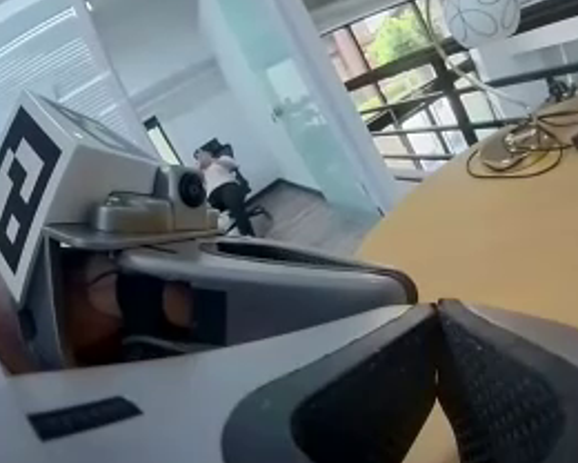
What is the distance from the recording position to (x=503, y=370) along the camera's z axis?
7.2cm

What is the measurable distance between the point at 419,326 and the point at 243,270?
0.06 meters

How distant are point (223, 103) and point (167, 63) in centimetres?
82.7

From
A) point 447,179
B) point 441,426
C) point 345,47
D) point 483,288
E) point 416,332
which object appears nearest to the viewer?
point 416,332

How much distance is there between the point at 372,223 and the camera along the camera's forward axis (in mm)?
2432

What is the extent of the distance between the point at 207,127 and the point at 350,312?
14.747ft

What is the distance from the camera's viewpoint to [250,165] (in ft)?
14.68

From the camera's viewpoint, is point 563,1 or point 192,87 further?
point 192,87

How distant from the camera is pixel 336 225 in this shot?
9.115 feet

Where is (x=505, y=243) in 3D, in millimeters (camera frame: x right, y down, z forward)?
(286, 31, 400)

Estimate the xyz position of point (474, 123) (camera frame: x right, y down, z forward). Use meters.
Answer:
(0.819, -0.473, 1.307)

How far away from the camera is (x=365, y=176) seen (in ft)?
6.63

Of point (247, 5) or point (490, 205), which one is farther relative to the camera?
point (247, 5)

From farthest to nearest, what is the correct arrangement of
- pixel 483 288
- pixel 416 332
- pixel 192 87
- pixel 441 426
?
pixel 192 87 > pixel 483 288 > pixel 441 426 > pixel 416 332

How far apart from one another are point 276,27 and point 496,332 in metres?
2.11

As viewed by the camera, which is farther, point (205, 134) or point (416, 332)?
point (205, 134)

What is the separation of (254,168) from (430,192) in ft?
13.01

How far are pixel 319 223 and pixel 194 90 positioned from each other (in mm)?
2430

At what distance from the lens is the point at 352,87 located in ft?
6.43

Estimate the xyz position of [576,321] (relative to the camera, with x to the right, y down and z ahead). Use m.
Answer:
(0.263, 0.108, 0.253)

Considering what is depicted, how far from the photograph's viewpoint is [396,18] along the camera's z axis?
4.60 m

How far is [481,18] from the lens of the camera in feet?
1.21

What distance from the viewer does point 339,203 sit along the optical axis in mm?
2839
